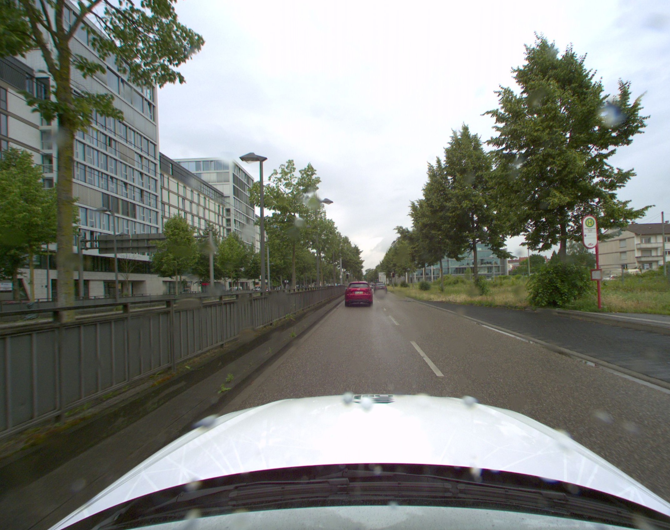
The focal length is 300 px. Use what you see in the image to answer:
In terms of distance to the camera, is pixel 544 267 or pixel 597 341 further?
pixel 544 267

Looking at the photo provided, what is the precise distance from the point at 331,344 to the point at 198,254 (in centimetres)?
2168

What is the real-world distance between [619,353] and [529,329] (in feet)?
10.0

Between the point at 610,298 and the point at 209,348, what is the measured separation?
13.7 m

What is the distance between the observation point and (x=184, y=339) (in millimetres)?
4396

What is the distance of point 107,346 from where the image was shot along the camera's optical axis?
315 centimetres

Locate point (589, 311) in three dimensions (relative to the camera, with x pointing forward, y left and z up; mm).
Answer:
(9946, -9232, -1664)

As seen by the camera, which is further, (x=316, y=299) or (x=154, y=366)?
(x=316, y=299)

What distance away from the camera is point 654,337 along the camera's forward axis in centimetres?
619

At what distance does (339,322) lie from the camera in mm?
11701

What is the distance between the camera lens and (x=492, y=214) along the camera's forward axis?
1890 cm

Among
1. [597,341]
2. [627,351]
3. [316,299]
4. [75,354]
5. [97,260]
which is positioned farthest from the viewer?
[97,260]

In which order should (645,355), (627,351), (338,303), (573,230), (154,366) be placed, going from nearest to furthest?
(154,366) < (645,355) < (627,351) < (573,230) < (338,303)

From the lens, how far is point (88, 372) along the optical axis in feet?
9.64

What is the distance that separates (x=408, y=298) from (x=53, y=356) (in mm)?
28469

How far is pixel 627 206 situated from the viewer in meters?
9.54

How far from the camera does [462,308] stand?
14833 millimetres

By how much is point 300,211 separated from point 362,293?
781 cm

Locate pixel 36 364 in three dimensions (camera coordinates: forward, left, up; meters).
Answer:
(2.52, 2.27, -0.76)

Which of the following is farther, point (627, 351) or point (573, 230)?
point (573, 230)

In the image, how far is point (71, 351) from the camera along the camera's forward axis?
2778 millimetres

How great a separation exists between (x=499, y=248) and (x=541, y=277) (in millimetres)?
11725

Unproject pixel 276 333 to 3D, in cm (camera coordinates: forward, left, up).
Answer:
(819, 153, -183)
